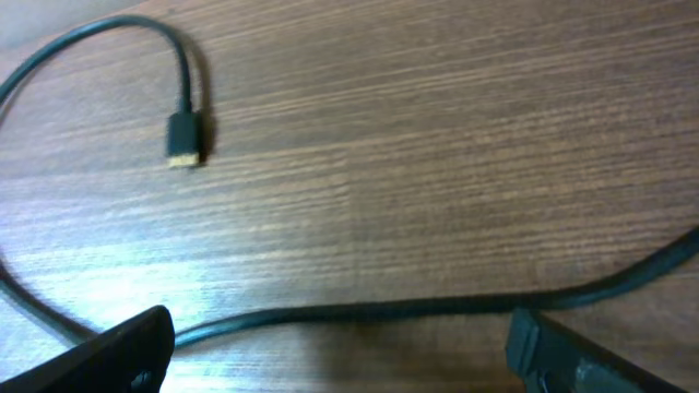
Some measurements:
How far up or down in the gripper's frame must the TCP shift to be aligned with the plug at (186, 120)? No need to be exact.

3 centimetres up.

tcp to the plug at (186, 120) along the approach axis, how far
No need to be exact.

9 centimetres.

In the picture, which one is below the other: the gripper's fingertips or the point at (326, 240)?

The gripper's fingertips.

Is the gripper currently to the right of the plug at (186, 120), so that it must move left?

Yes.

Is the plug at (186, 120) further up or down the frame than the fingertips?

Up.

